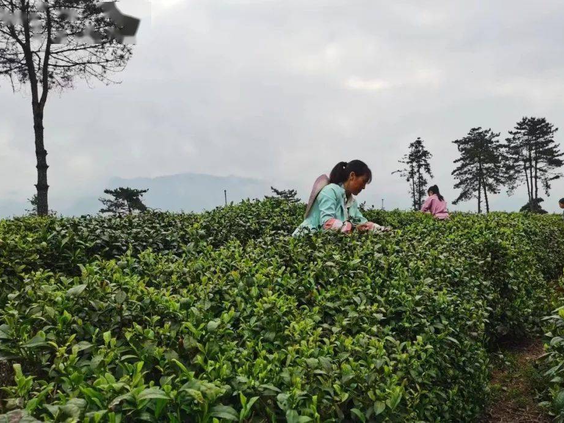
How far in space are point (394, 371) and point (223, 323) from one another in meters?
1.10

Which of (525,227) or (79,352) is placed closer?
(79,352)

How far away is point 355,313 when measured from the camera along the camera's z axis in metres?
3.22

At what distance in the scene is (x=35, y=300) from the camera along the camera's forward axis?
3.21 m

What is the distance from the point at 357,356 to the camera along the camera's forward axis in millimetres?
2741

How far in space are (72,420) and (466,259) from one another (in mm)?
4707

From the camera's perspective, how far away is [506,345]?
6.44 metres

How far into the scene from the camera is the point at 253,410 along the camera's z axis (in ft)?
7.12

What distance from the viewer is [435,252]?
499cm

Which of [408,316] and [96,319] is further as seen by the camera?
[408,316]

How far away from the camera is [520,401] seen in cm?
475

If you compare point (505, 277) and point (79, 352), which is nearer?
point (79, 352)

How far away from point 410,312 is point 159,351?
6.40 ft

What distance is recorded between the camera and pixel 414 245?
5.63m

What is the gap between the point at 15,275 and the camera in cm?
497

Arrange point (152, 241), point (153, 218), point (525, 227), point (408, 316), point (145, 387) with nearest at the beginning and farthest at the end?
point (145, 387) < point (408, 316) < point (152, 241) < point (153, 218) < point (525, 227)

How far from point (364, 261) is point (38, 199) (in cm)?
1543

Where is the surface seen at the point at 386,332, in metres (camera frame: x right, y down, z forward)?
(0.72, 0.84, 3.22)

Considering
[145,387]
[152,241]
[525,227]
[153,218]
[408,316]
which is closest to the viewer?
[145,387]

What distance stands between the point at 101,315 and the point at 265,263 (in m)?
1.59

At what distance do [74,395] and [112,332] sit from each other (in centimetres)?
83

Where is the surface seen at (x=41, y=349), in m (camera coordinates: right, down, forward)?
(-1.34, 0.77, 2.64)

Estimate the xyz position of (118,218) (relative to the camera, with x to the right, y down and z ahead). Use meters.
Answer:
(-2.54, 0.10, 7.33)
